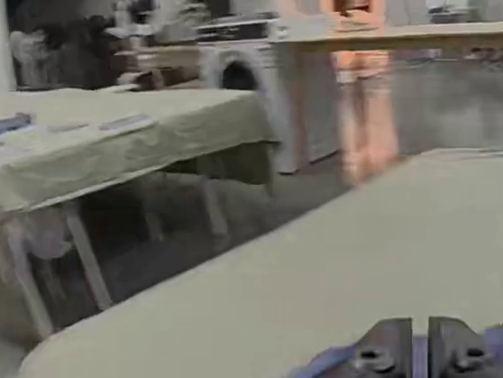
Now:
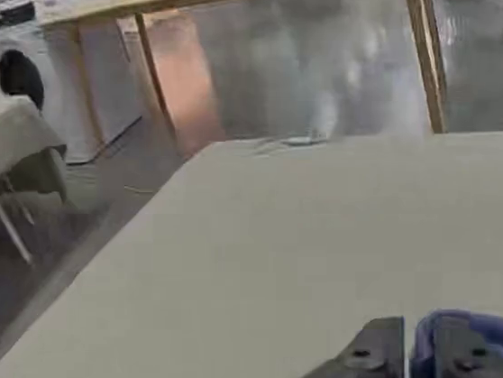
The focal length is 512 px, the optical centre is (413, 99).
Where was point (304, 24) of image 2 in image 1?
[493, 105]
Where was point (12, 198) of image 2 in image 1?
[219, 183]
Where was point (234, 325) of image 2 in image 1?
[462, 253]
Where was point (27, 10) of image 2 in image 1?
[258, 28]
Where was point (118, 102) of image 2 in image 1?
[324, 131]
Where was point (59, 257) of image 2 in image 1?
[247, 240]
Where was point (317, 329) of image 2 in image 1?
out of view
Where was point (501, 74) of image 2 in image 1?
out of view
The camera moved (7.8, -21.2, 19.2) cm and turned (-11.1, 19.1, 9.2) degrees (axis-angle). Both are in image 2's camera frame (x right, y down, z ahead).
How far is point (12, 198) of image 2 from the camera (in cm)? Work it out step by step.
In image 1: (219, 183)
Lens distortion: too large to triangulate
Estimated depth ≈ 177.4 cm
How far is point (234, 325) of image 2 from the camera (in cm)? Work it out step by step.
In image 1: (462, 253)
Lens distortion: too large to triangulate
Estimated depth ≈ 63.4 cm
